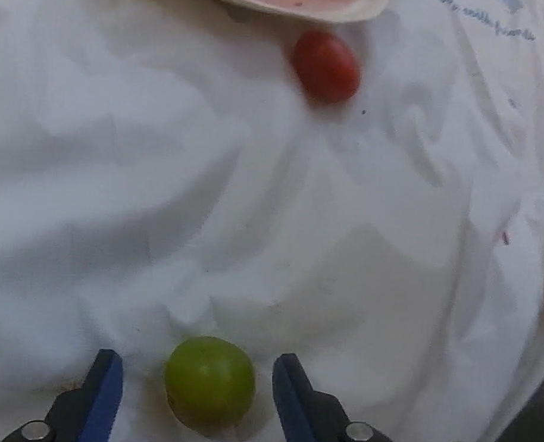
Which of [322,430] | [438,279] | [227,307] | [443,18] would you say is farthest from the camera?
[443,18]

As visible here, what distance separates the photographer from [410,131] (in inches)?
7.75

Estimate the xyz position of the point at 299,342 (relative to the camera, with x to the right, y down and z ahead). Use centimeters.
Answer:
(1.2, 4.6, 13.7)

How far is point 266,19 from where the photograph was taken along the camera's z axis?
6.69 inches

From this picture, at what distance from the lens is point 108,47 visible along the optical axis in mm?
133

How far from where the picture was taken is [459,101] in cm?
23.1

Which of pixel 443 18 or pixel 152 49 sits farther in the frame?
pixel 443 18

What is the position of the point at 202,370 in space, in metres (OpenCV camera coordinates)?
(-0.020, 0.045, 0.102)

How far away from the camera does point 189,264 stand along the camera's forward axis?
129 millimetres

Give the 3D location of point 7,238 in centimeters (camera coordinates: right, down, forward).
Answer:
(-8.3, 0.3, 9.5)

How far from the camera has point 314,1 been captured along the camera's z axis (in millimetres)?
190

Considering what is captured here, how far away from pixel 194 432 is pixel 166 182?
0.091 metres

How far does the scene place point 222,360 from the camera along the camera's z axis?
0.105 meters

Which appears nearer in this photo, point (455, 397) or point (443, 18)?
point (455, 397)

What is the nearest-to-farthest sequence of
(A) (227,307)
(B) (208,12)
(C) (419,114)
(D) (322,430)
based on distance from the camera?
(D) (322,430) < (A) (227,307) < (B) (208,12) < (C) (419,114)

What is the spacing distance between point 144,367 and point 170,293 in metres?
0.027

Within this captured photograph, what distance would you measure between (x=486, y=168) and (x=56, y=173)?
0.833 feet

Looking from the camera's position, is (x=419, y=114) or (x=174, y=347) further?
(x=419, y=114)

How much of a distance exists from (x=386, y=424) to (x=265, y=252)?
95 millimetres

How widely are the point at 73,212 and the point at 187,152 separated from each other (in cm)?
4.9

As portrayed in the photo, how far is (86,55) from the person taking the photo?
12.7 centimetres

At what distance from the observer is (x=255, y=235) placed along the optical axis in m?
0.144

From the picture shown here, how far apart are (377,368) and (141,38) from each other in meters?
0.175
